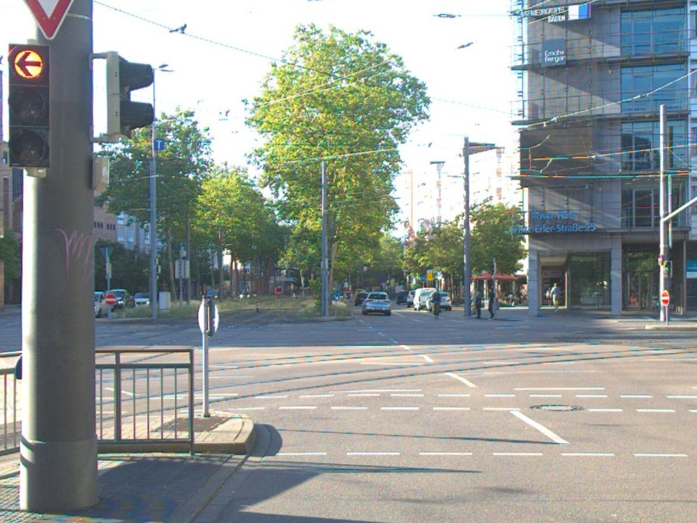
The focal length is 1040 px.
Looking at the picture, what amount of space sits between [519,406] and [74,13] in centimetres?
859

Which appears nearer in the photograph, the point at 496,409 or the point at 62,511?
the point at 62,511

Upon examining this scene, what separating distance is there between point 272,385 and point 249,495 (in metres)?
10.1

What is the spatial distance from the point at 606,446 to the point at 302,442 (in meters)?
3.14

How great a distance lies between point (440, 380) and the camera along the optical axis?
718 inches

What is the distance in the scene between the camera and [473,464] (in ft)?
30.3

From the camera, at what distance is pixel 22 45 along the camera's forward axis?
729cm

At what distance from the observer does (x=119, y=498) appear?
307 inches

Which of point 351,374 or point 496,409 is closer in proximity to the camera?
point 496,409

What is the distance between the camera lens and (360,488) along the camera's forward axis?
822cm

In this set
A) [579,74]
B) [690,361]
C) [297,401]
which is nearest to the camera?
[297,401]

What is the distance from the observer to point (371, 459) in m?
9.61

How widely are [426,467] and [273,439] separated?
2444 mm

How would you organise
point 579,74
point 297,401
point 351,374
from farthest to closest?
1. point 579,74
2. point 351,374
3. point 297,401

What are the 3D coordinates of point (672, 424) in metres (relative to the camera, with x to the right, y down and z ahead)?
(3.87, 1.86, 12.14)

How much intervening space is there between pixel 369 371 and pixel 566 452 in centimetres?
1092

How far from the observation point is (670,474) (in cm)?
872

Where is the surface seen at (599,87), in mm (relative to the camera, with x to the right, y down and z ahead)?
(15255, -10143, 62543)

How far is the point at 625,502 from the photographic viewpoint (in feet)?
25.0

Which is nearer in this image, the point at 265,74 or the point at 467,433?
the point at 467,433

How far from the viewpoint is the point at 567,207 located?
63254 mm

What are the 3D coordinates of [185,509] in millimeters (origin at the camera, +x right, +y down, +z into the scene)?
(-1161, 1690, 7502)

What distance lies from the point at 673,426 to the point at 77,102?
783 cm
